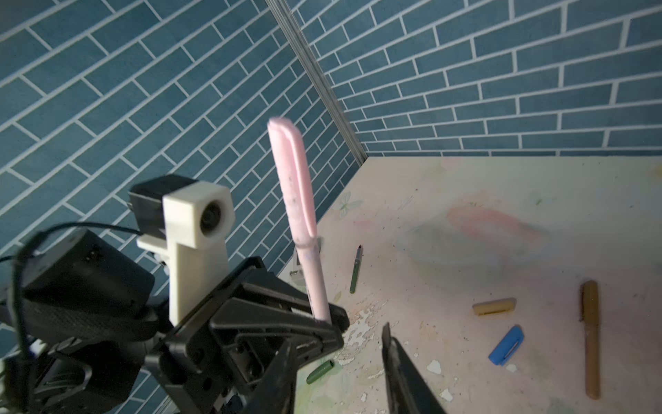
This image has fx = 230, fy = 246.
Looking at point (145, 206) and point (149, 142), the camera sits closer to point (145, 206).
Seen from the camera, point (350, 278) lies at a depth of 55.9 cm.
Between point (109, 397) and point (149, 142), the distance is 49.4 cm.
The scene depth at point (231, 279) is 18.8 cm.
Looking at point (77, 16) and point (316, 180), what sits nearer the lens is point (77, 16).
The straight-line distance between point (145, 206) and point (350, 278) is 47.2 cm.
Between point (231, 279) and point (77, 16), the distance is 59.3 cm.
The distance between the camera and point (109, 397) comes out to 18.8 cm.
